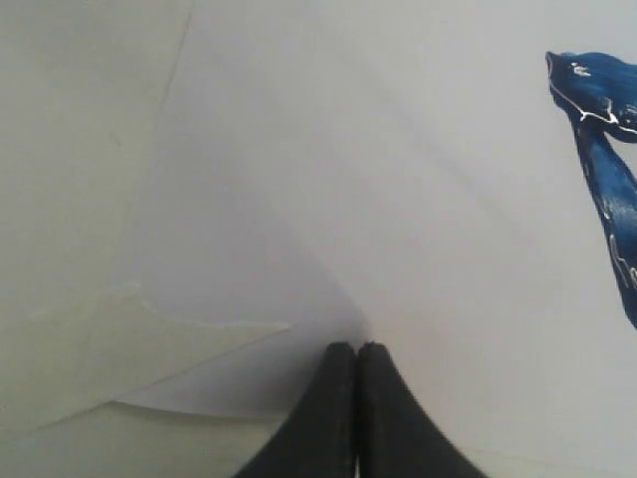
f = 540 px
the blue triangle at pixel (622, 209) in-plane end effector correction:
right: 3.4 inches, then up: 0.7 inches
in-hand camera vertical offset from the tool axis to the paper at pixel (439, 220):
up: 1.0 inches
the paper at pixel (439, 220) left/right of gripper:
right
